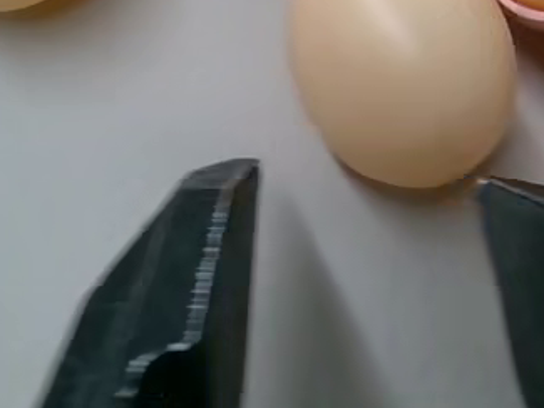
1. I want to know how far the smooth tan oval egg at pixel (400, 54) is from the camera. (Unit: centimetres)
About 9.8 centimeters
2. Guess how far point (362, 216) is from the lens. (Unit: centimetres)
About 12.3 centimeters
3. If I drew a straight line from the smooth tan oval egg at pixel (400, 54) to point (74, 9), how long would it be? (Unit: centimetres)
About 7.8 centimeters
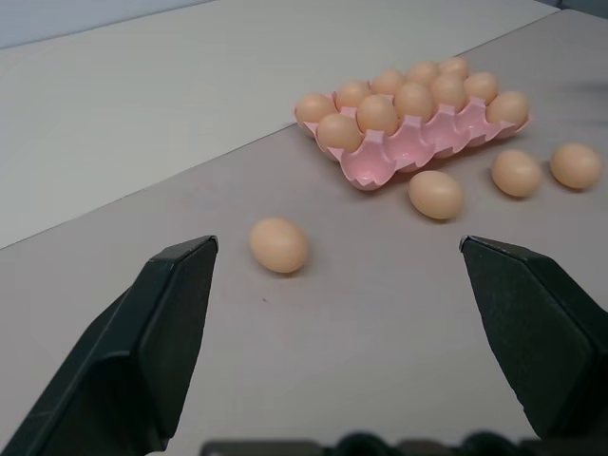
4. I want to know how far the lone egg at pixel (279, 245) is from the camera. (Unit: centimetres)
About 26.5 centimeters
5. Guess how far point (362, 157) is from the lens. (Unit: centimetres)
About 34.2 centimeters
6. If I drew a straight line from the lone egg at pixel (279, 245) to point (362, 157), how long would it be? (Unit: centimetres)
About 13.1 centimeters
